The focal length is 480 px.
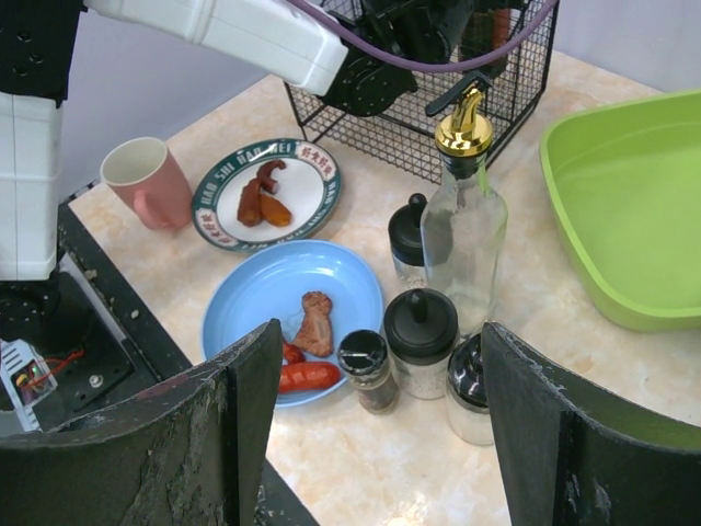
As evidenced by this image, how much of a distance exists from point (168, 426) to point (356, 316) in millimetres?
445

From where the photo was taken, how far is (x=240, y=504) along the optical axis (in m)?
0.11

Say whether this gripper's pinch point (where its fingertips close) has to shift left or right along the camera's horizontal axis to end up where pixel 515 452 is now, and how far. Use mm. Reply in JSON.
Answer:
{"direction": "right", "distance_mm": 29}

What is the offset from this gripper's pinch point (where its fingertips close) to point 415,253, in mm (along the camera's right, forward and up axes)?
(51, 284, 30)

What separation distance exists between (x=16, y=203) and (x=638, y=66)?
0.76 metres

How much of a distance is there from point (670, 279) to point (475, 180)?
1.039 ft

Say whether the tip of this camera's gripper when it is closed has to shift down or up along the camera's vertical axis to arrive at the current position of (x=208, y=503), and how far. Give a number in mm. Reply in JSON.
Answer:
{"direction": "down", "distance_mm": 23}

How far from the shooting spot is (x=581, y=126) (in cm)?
53.5

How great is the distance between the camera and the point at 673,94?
51.7 centimetres

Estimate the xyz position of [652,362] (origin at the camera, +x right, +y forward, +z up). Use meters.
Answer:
(0.294, 0.432, -0.097)

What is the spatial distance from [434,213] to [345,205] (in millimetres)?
296

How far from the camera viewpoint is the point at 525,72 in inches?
26.76

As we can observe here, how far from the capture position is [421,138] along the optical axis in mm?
668

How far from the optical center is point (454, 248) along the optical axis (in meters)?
0.35

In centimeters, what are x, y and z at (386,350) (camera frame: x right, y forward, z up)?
(3.0, 38.5, -7.1)

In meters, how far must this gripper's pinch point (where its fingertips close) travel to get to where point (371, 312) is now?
0.36

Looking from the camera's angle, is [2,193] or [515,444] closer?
[515,444]

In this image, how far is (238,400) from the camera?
10.7cm

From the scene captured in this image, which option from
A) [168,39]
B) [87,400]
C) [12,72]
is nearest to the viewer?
[12,72]

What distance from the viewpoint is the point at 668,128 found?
54.3cm

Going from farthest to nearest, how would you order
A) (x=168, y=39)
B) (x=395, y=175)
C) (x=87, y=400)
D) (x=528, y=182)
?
(x=168, y=39) → (x=395, y=175) → (x=528, y=182) → (x=87, y=400)

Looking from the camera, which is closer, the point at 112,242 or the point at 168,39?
the point at 112,242

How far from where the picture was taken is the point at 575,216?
1.770ft

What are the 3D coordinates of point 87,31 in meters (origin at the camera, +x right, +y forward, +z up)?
(-0.367, 0.695, 0.325)

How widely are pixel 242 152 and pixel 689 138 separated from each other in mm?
590

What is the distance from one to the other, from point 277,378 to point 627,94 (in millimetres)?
708
